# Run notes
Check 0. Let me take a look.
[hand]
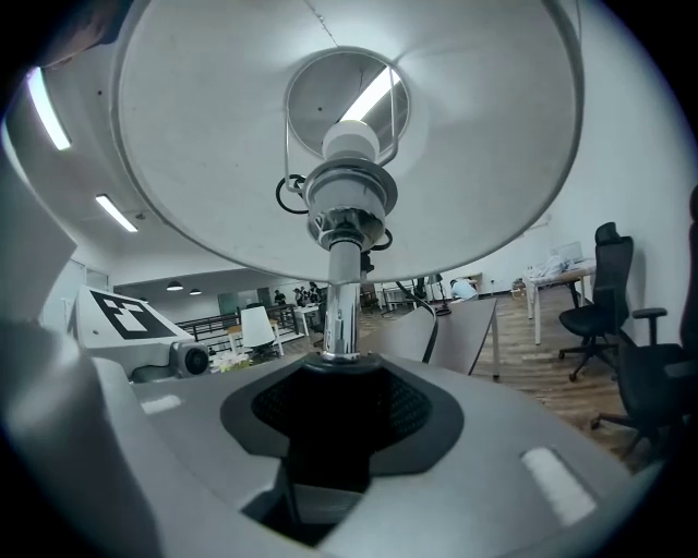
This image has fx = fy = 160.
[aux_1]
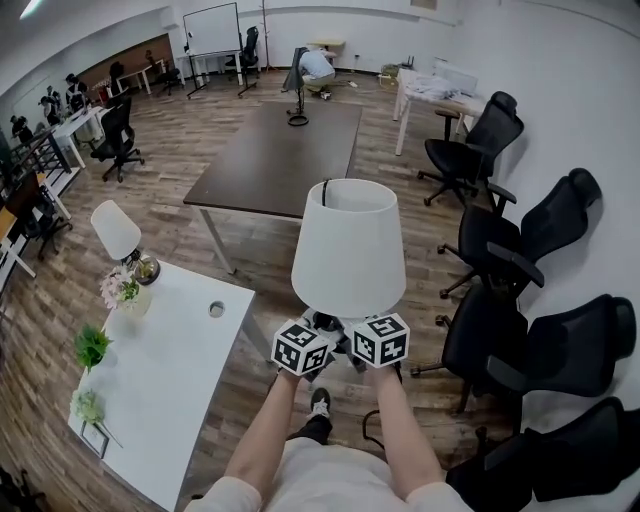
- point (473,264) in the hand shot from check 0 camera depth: 3.84 m
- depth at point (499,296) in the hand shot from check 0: 3.23 m
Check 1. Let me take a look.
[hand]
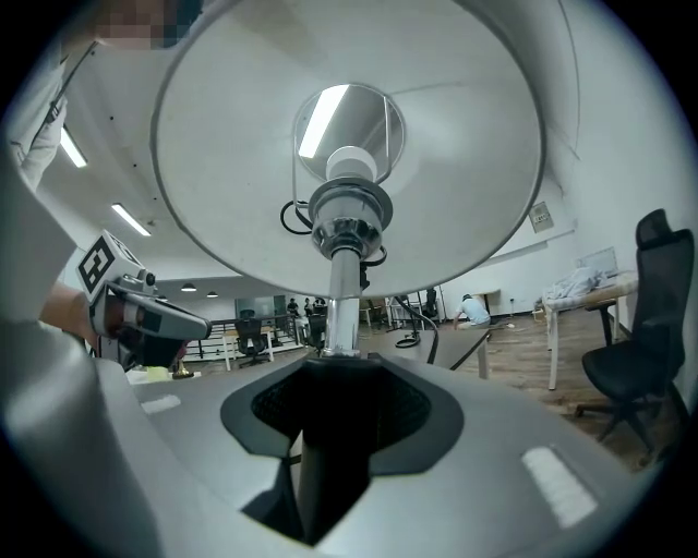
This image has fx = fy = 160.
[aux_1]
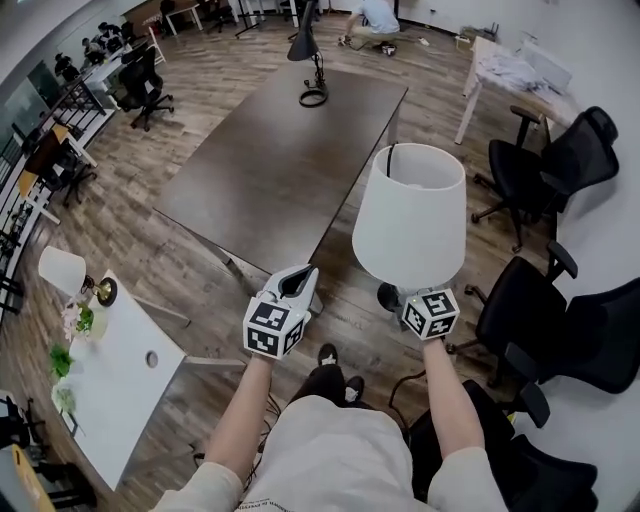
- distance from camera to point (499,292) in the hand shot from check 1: 3.01 m
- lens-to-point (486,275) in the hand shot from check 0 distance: 3.64 m
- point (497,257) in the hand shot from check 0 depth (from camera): 3.35 m
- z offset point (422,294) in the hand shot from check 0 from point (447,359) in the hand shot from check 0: 4.14 m
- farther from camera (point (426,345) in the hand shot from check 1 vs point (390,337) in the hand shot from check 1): point (390,337) in the hand shot from check 1
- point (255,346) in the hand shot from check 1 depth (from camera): 2.70 m
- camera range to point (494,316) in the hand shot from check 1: 3.10 m
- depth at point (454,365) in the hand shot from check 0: 0.53 m
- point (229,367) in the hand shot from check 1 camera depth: 2.48 m
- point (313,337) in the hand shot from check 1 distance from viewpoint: 2.90 m
